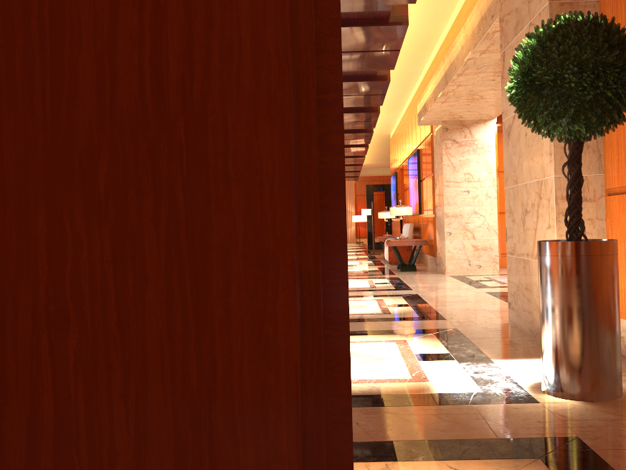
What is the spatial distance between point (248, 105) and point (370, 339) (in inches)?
179

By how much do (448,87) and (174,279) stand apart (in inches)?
330

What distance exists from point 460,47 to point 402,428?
18.7 ft

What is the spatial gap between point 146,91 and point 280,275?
0.20 m

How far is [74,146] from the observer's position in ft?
1.89

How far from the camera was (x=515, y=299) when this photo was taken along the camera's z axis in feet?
17.6

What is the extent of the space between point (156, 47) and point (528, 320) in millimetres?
4871

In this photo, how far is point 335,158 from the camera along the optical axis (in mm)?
600

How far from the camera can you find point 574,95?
9.91 feet

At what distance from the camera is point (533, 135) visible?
472 centimetres

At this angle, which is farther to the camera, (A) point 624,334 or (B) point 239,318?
(A) point 624,334

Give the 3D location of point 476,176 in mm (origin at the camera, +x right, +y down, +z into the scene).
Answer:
(2902, -1043, 11176)

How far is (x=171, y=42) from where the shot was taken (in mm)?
570

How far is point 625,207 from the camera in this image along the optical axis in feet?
12.9

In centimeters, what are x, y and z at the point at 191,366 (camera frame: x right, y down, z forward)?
(-11, 12, 57)

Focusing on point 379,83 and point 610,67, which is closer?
point 610,67

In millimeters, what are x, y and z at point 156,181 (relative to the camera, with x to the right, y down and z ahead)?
(-140, -48, 572)

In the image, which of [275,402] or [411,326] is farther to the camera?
[411,326]

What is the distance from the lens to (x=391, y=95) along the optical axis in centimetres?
1587

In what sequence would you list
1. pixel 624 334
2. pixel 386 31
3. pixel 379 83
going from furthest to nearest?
pixel 379 83 → pixel 386 31 → pixel 624 334

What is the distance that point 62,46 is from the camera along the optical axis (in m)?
0.57

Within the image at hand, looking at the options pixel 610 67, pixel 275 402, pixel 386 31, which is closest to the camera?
pixel 275 402

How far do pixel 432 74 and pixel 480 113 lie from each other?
5.98 feet
